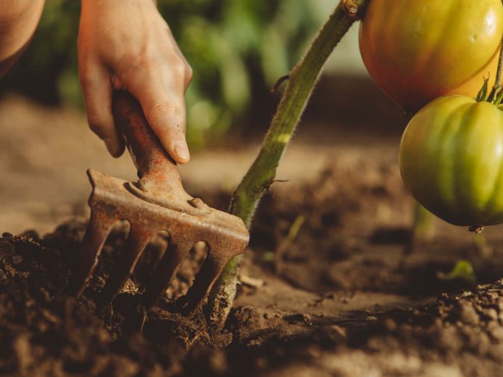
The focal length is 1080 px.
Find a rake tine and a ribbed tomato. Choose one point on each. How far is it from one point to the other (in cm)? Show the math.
Rake tine: pixel (89, 254), depth ≈ 62.5 cm
Ribbed tomato: pixel (433, 35), depth ≈ 63.5 cm
Gap across the image ≈ 23.7 cm
Depth gap = 63.5 − 62.5 = 1.0 cm
Distance = √(gap across the image² + depth gap²) = √(23.7² + 1.0²) = 23.7 cm
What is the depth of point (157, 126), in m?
0.674
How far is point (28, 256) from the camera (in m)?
0.683
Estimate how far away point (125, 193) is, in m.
0.632
